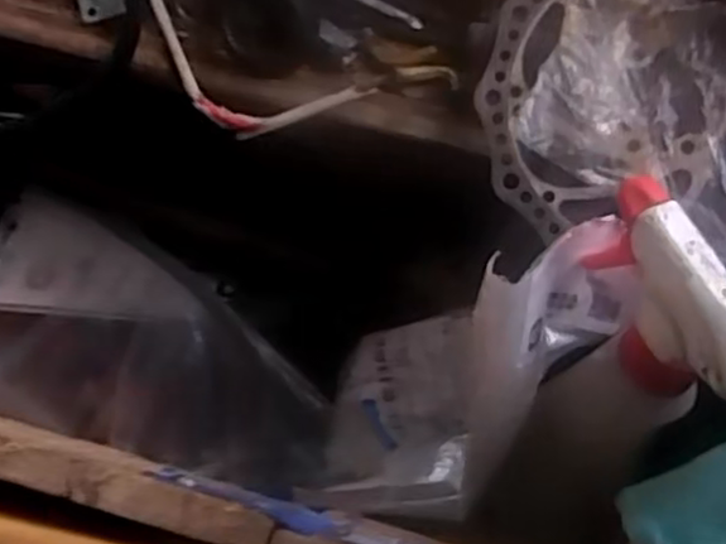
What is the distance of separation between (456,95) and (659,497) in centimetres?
19.9

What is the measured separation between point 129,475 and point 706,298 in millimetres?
212

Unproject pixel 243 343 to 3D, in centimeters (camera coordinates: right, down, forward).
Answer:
(-6.8, 4.2, 48.7)

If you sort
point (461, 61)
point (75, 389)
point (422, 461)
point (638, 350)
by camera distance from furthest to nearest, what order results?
point (75, 389) > point (422, 461) > point (461, 61) > point (638, 350)

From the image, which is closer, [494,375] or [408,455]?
[494,375]

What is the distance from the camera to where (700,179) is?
1.098 feet

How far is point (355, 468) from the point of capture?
488 millimetres

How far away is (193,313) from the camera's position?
0.50m

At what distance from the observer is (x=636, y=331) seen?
30.9cm

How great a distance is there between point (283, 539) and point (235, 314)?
212 mm

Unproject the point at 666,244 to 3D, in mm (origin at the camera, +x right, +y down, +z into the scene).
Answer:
(107, -10, 284)

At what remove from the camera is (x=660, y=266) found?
287mm

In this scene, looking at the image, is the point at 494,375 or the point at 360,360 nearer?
the point at 494,375

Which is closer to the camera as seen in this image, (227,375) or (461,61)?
(461,61)

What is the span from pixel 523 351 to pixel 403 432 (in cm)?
15.3

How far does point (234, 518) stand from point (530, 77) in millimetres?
213

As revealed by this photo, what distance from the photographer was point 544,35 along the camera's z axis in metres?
0.35

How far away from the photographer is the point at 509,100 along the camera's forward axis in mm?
355

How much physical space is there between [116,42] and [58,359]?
0.23m

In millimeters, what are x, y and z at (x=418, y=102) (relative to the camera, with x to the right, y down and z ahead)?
(27, -80, 391)

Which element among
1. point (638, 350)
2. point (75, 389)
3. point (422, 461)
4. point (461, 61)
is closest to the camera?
point (638, 350)

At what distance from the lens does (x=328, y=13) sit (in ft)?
1.29

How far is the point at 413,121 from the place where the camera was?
1.288ft
